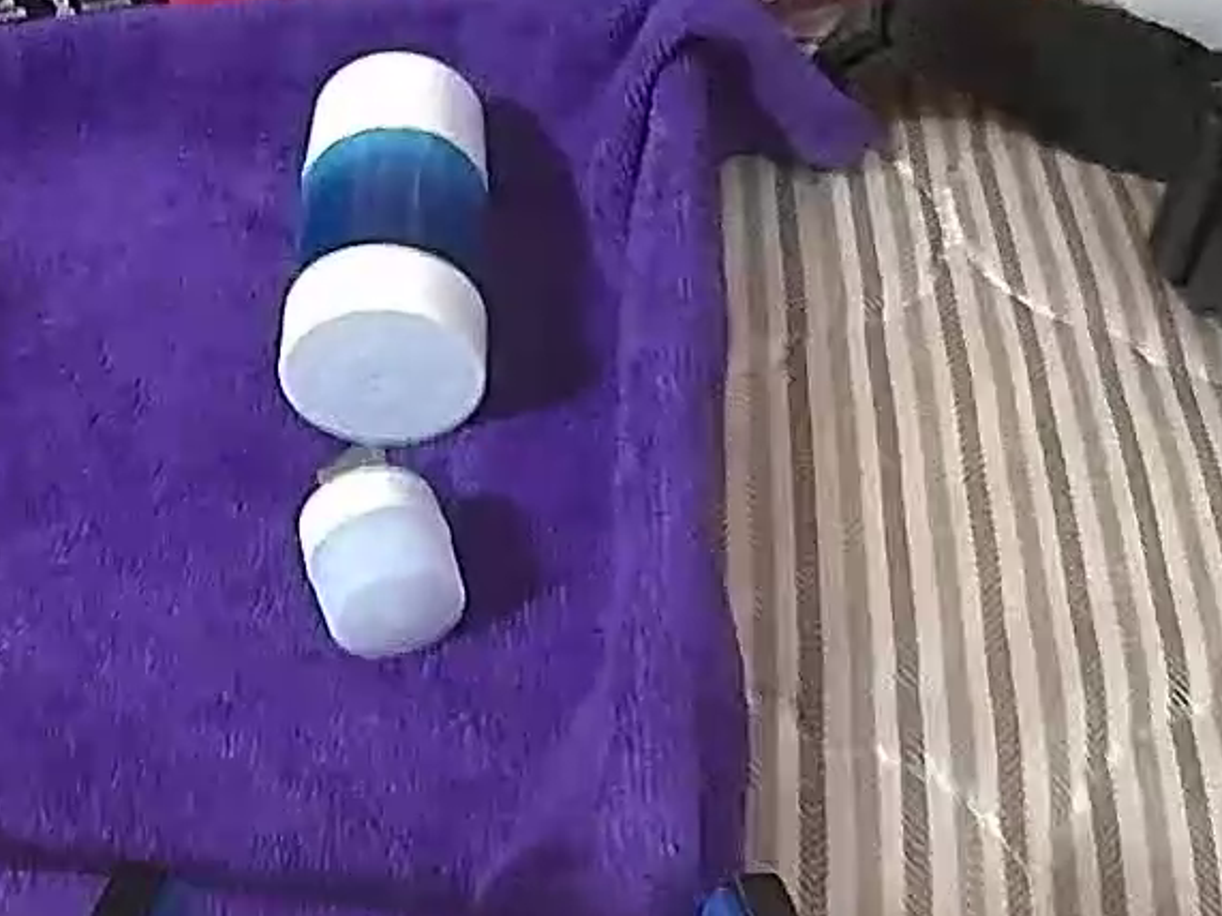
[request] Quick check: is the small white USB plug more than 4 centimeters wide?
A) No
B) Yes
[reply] A
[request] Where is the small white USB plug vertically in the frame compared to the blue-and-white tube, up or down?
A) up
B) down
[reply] B
